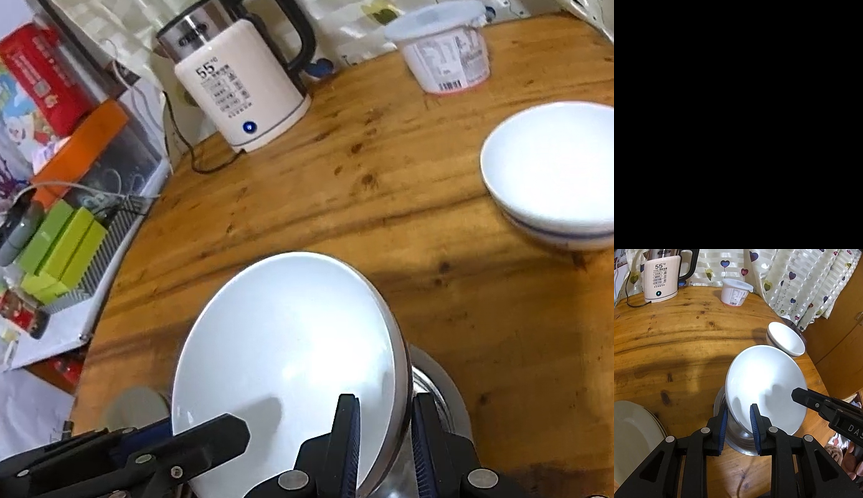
dist the cluttered shelf at (58, 207) to the spot at pixel (148, 273)	31.2 cm
the cluttered shelf at (58, 207) camera depth	62.6 cm
the spot at pixel (458, 265) farther than the spot at pixel (471, 392) by	5.7 cm
camera depth of the spot at pixel (462, 303)	21.9 cm
the spot at pixel (307, 16) distance from viewpoint	51.8 cm
the spot at pixel (122, 252) range from camera	68.2 cm
Distance (the spot at pixel (462, 303), the spot at pixel (307, 16))	50.8 cm
the spot at pixel (168, 254) range from camera	50.3 cm
